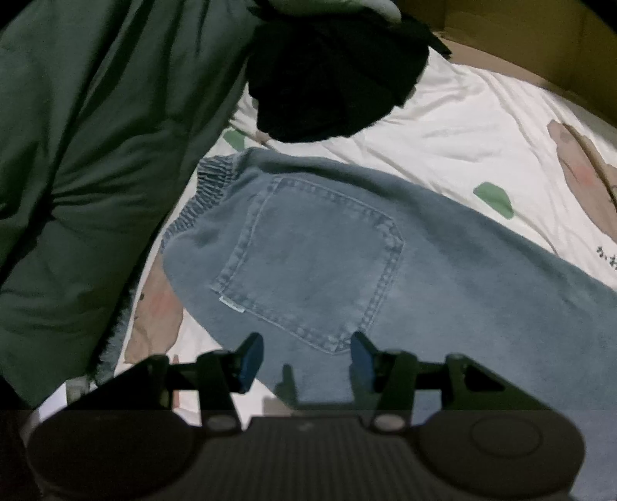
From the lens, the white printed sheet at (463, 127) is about 30 centimeters away.
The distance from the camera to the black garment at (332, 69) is 30 centimeters.
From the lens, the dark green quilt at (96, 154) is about 26 centimeters away.
